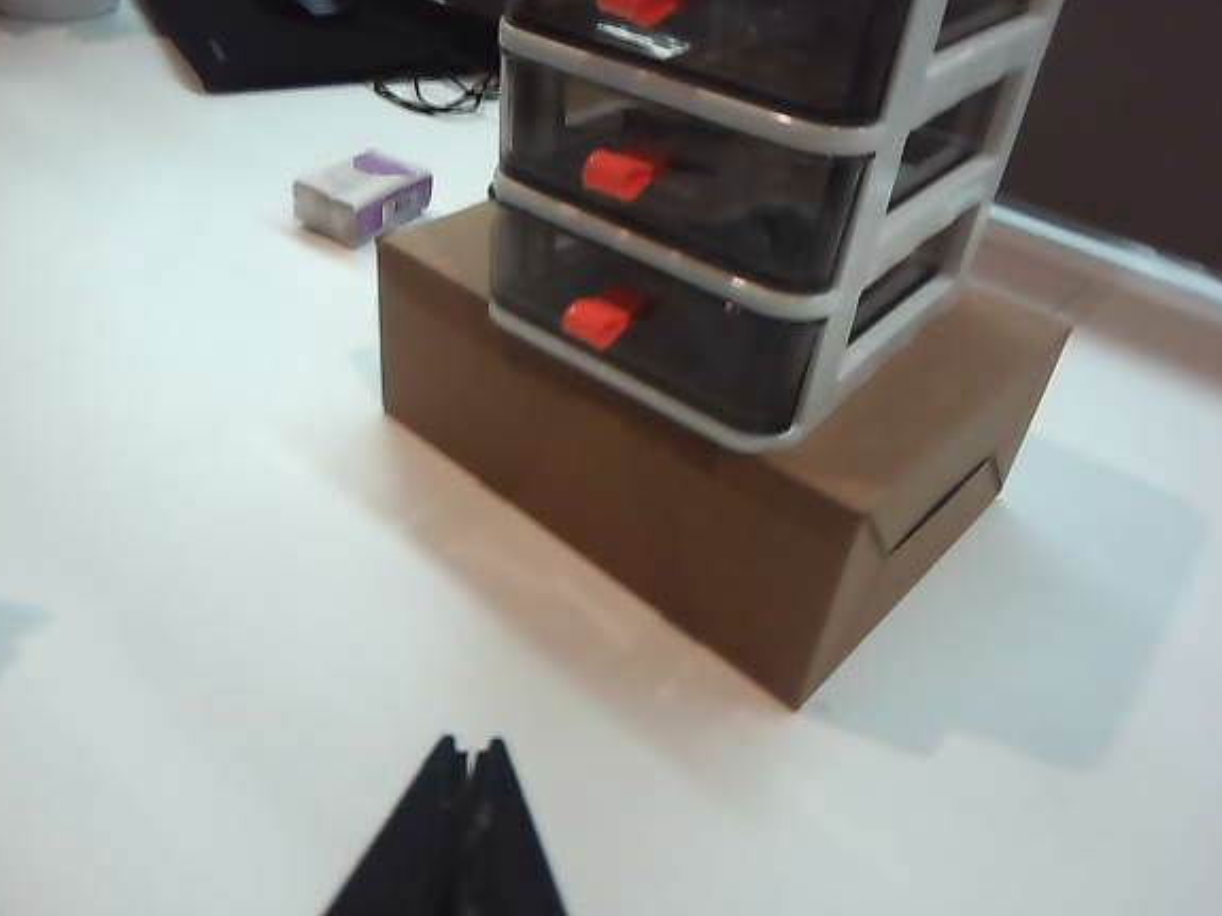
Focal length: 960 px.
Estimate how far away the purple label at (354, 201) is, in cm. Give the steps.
Physical span ≈ 8.7 cm
Edges: (299, 223), (428, 172)
Span in pixels = √((428 - 299)² + (223 - 172)²) = 139 px
Depth = focal length × physical span / span in pixels = 960 × 8.7 / 139 = 60.1 cm
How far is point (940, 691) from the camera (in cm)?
35.2
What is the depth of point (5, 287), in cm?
52.4
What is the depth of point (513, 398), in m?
0.38
